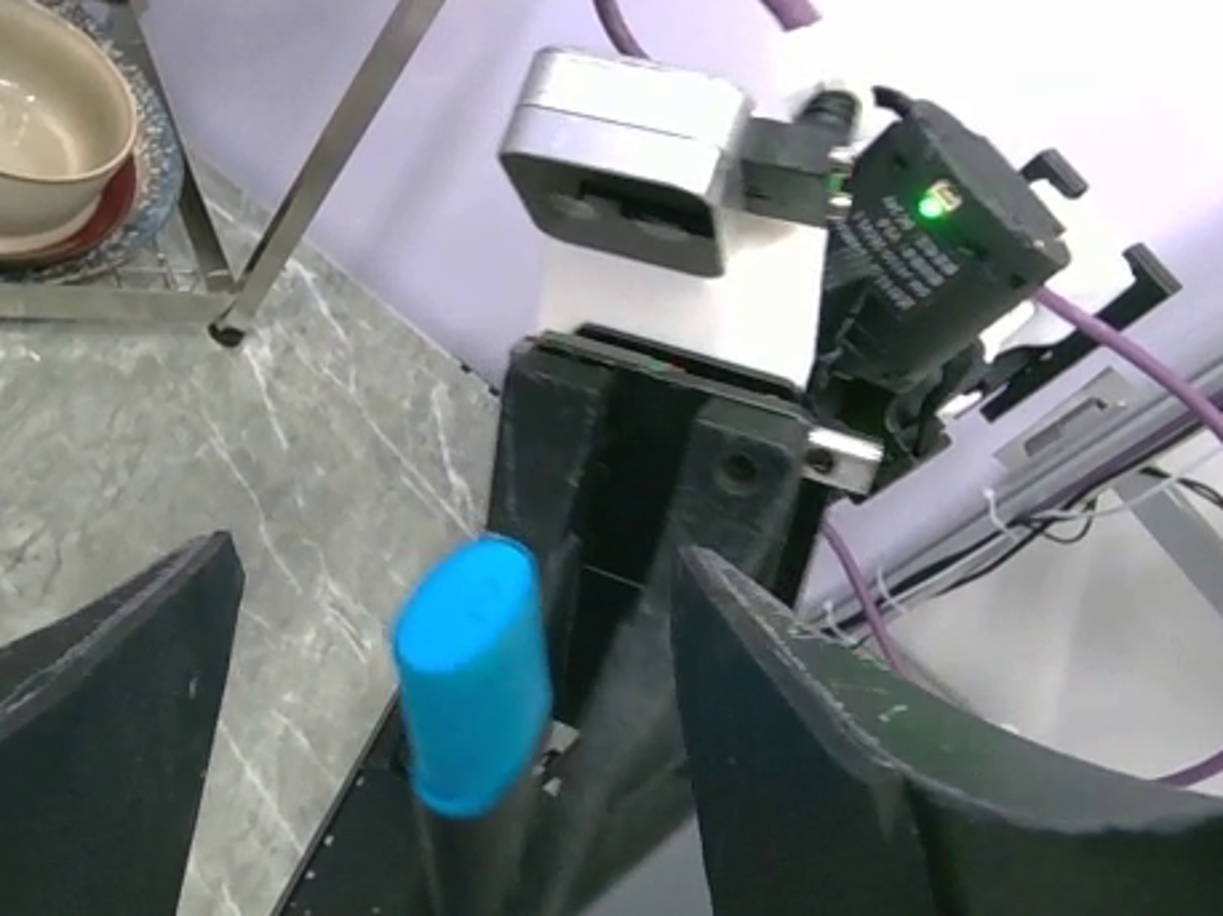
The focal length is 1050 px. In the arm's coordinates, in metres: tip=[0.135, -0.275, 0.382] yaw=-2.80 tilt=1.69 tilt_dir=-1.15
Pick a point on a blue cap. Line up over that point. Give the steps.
Blue cap: pixel (465, 636)
Where the gripper would land: (454, 566)
Gap right in the image ≈ 0.000 m
Gap up in the image ≈ -0.015 m
Image right, in the arm's axes = (cos(yaw), sin(yaw)) = (cos(-2.80), sin(-2.80)) = (-0.942, -0.335)
Image up, in the arm's axes = (-sin(yaw), cos(yaw)) = (0.335, -0.942)
Move = gap right × image right + gap up × image up = 0.000 × (-0.942, -0.335) + (-0.015) × (0.335, -0.942) = (-0.005, 0.014) m
Target = tip + move = (0.135, -0.275) + (-0.005, 0.014) = (0.130, -0.261) m
Distance to move = √((-0.005)² + 0.014²) = 0.015 m
Already lined up (within 0.02 m)? 0.015 < 0.02, so yes
